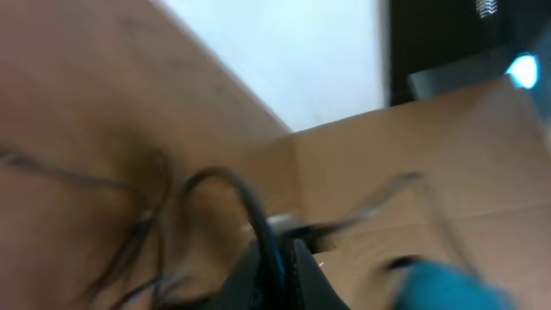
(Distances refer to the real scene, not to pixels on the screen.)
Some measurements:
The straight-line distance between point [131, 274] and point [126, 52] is 28.6cm.
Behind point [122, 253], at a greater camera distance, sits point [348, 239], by 64.7cm.
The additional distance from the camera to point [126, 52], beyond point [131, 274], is 7.6cm.
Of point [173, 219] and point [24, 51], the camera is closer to point [24, 51].
